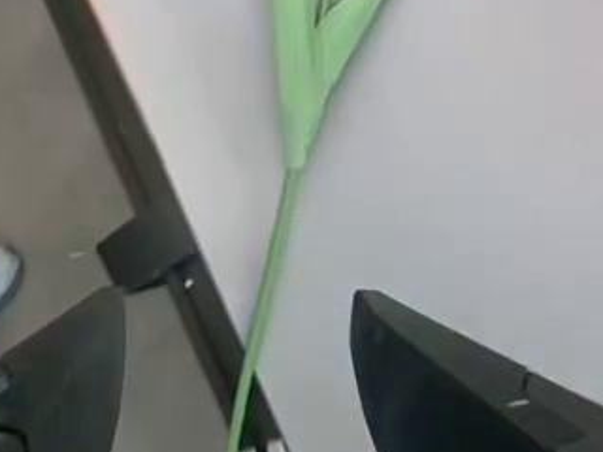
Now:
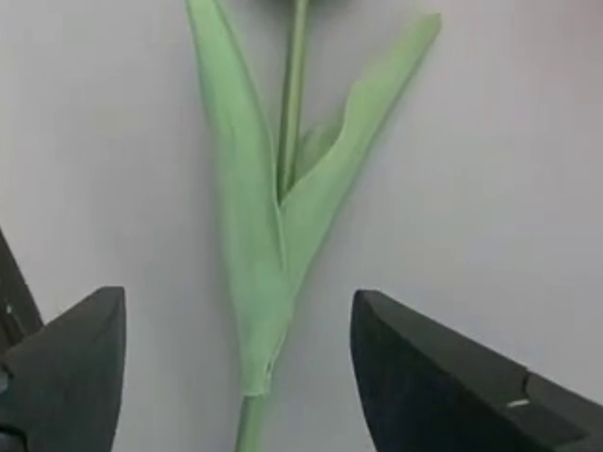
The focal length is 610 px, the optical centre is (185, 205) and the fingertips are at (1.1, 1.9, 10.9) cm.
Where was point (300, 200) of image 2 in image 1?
[333, 25]
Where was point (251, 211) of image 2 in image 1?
[295, 33]
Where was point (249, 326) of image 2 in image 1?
[291, 114]
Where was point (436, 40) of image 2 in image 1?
out of view
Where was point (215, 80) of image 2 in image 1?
out of view
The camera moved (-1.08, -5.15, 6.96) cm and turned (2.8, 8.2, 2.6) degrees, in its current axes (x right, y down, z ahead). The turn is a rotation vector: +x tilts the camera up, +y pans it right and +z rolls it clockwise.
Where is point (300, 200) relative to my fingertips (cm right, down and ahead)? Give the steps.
Match in image 1: (333, 25)
Lens distortion: small
Corrected for the turn = (333, 25) rotated by (-2.8, -8.2, -2.6) degrees = (234, 56)
Shift in y = 56 − 200 = -144 px
Pixels from centre = 56 − 205 = -149 px
Depth = (focal length × move down − pixels from centre × move ahead) / shift = (610 × (-5.15) − (-149) × 6.96) / (-144) = (-3141.5 − (-1037.04)) / (-144) = -2104.46 / (-144) = 14.6 cm
Right of the camera = (x − centre x) × depth / focal length = (300 − 185) × 14.6 / 610 = 2.8 cm
Down from the camera = (y − centre y) × depth / focal length = (200 − 205) × 14.6 / 610 = -0.1 cm
Offset = (right, down, depth) − fingertips = (2.8, -0.1, 14.6) − (1.1, 1.9, 10.9) = (1.7, -2.0, 3.7) cm
Between the fingers? no
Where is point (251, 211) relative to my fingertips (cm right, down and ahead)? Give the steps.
Match in image 1: (295, 33)
Lens distortion: small
Corrected for the turn = (295, 33) rotated by (-2.8, -8.2, -2.6) degrees = (199, 64)
Shift in y = 64 − 211 = -147 px
Pixels from centre = 64 − 205 = -141 px
Depth = (focal length × move down − pixels from centre × move ahead) / shift = (610 × (-5.15) − (-141) × 6.96) / (-147) = (-3141.5 − (-981.36)) / (-147) = -2160.14 / (-147) = 14.7 cm
Right of the camera = (x − centre x) × depth / focal length = (251 − 185) × 14.7 / 610 = 1.6 cm
Down from the camera = (y − centre y) × depth / focal length = (211 − 205) × 14.7 / 610 = 0.1 cm
Offset = (right, down, depth) − fingertips = (1.6, 0.1, 14.7) − (1.1, 1.9, 10.9) = (0.5, -1.8, 3.8) cm
Between the fingers? no
